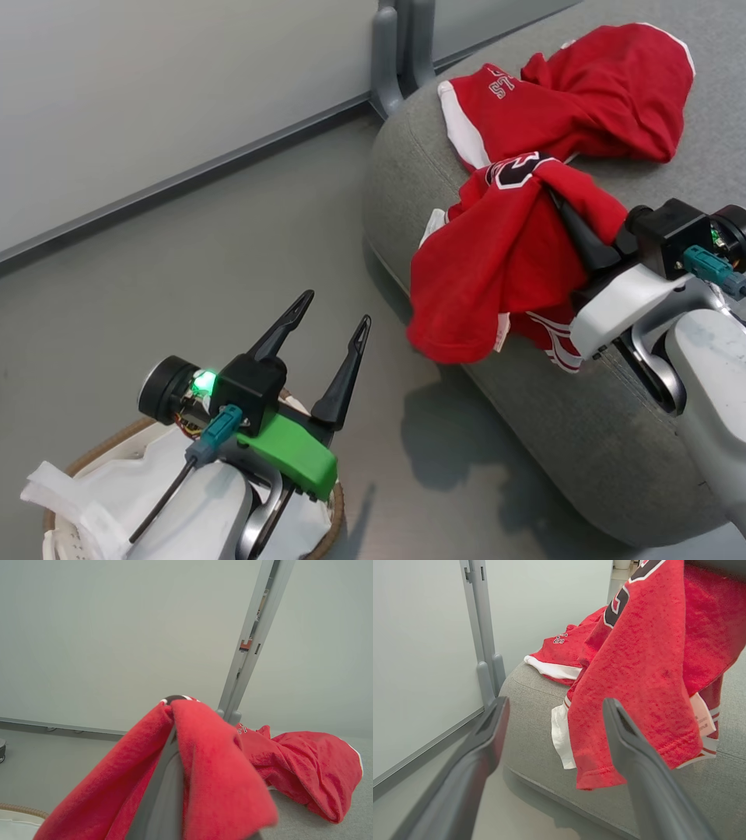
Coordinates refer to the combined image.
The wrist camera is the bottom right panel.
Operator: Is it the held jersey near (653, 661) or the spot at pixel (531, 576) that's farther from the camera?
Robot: The spot at pixel (531, 576)
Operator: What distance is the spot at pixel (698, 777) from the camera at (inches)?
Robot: 12.9 inches
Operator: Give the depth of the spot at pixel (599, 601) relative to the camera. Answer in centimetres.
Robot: 135.2 centimetres
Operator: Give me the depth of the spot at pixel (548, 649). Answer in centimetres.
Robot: 46.3 centimetres
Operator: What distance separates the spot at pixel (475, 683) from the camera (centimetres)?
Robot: 73.0 centimetres
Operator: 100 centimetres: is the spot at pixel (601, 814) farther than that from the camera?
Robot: No
